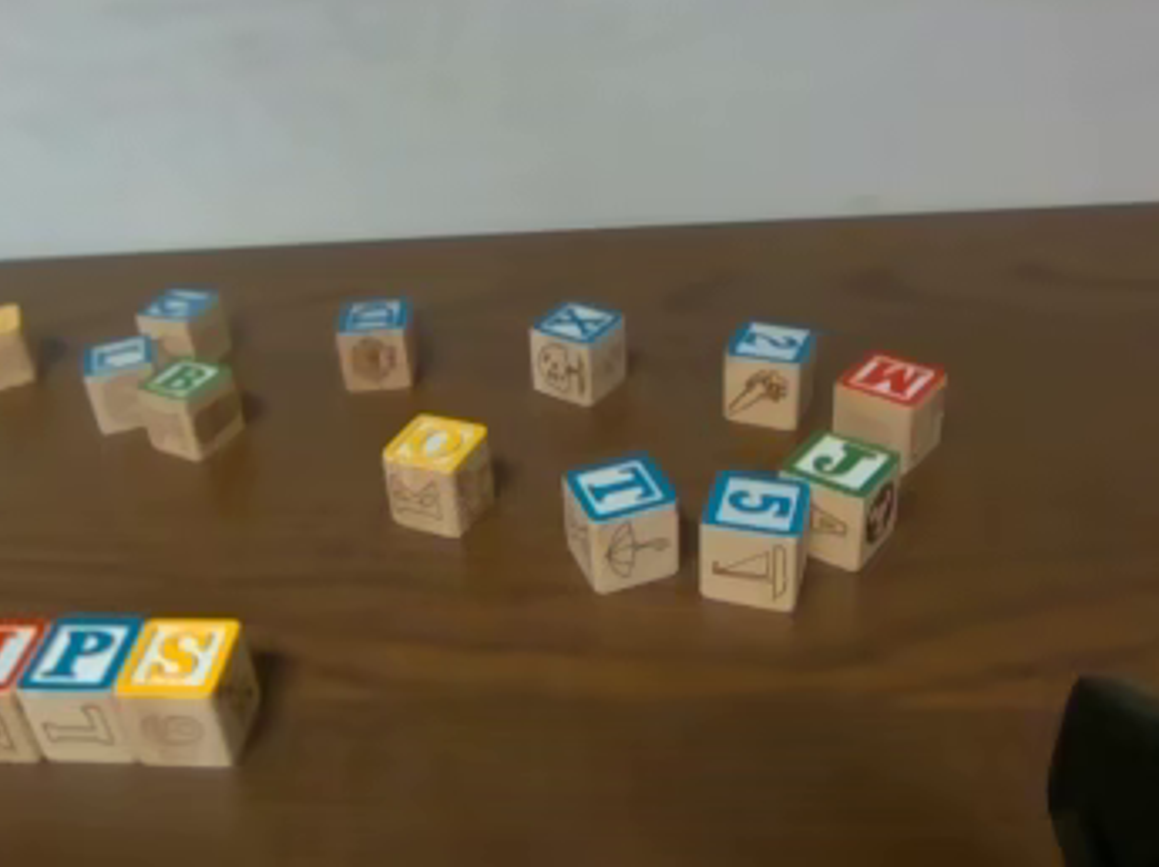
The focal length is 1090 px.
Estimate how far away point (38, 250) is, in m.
0.678
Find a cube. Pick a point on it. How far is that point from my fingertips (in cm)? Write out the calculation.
Where the fingertips would meet: at (473, 798), depth ≈ 9.5 cm
Cube: at (616, 509), depth ≈ 35.1 cm
Forward = object depth − fingertip depth = 35.1 − 9.5 = 25.6 cm
Right of the fingertips ≈ 4.5 cm
Down from the fingertips ≈ 0.1 cm
Straight-line distance = √(forward² + right² + down²) = √(25.6² + 4.5² + 0.1²) = 26.0 cm
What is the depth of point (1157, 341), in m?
0.459
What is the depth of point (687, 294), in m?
0.541
